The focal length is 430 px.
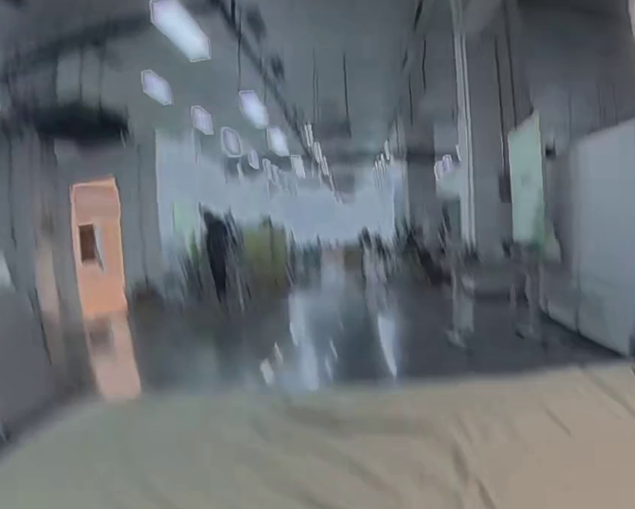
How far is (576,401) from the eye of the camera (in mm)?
905

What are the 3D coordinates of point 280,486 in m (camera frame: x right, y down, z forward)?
(-0.069, 0.389, 0.649)

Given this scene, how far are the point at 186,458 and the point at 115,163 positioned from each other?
7349mm

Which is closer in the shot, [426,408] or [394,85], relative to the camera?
[426,408]

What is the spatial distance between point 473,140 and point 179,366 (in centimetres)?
508.3

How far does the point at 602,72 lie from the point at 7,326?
824.1 centimetres

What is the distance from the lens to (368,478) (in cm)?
65.4

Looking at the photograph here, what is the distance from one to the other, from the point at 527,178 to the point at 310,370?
10.089 ft

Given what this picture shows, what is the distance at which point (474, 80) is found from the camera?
5.990 meters

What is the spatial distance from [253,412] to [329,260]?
637.5cm

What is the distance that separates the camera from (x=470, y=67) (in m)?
5.996

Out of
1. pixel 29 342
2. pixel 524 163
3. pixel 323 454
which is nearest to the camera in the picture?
pixel 323 454

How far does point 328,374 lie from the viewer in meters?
2.883

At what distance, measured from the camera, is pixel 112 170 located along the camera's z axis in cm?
700.9

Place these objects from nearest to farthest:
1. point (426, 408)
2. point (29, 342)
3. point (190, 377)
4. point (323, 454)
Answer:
1. point (323, 454)
2. point (426, 408)
3. point (29, 342)
4. point (190, 377)

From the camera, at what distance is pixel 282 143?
291.87 inches

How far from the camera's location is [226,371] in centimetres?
310.5

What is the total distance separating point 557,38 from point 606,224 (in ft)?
15.629

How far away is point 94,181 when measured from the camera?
7.011m

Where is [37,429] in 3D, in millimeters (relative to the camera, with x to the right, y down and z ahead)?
(-775, 422, 932)

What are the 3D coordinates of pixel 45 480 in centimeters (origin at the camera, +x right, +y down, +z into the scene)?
(-56.7, 41.6, 66.7)

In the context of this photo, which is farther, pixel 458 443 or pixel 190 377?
pixel 190 377

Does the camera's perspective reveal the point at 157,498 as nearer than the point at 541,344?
Yes
